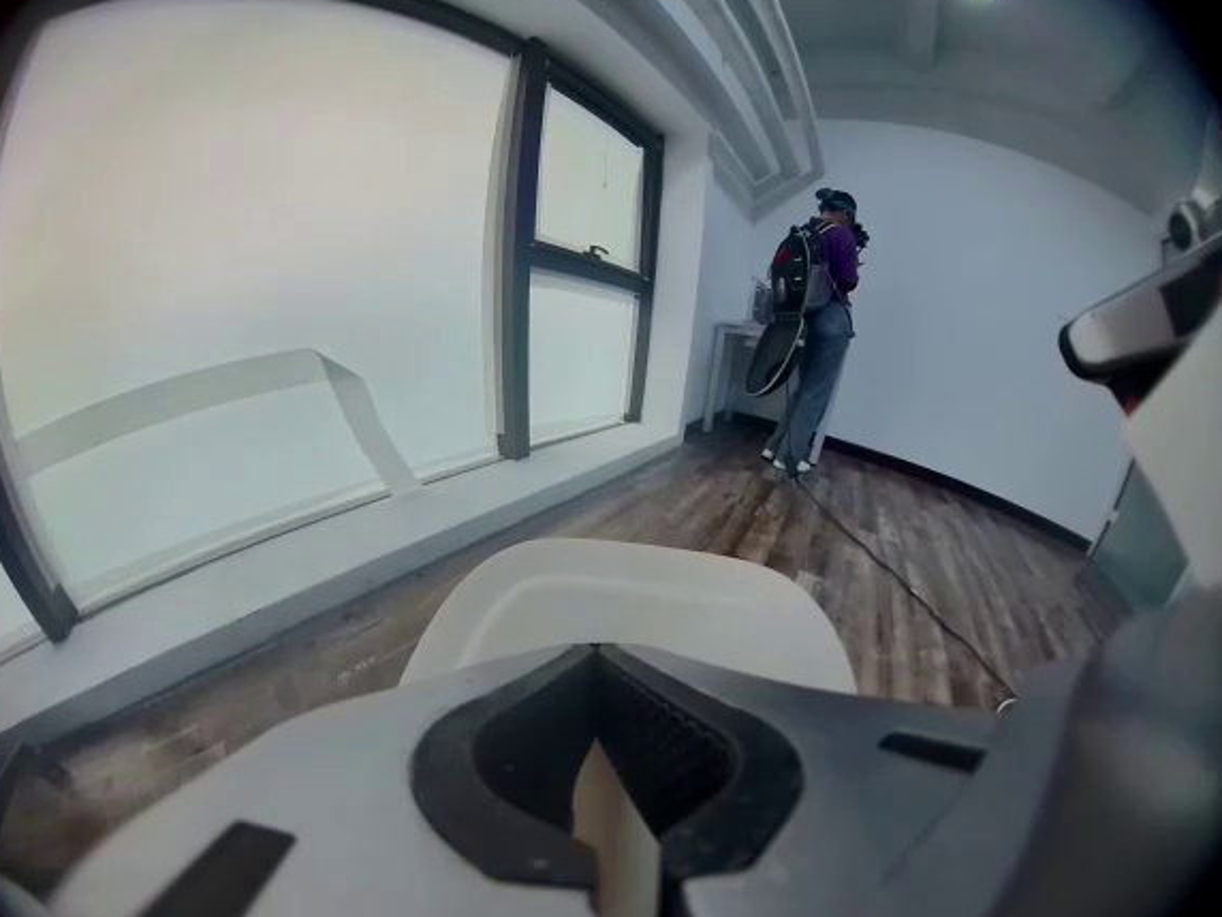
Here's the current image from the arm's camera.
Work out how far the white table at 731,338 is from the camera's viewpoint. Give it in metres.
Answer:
Roughly 2.05 m.
